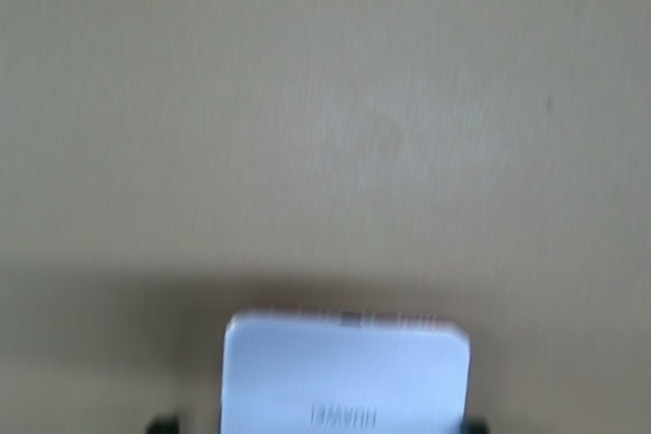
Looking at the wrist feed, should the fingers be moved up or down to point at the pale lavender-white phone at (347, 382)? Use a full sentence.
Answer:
In my own camera frame, to point at the pale lavender-white phone at (347, 382) I have to go up.
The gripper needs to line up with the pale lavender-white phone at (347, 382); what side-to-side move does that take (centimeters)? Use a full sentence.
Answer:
Relative to the jaws, the side-to-side position of the pale lavender-white phone at (347, 382) is 1.0cm right.
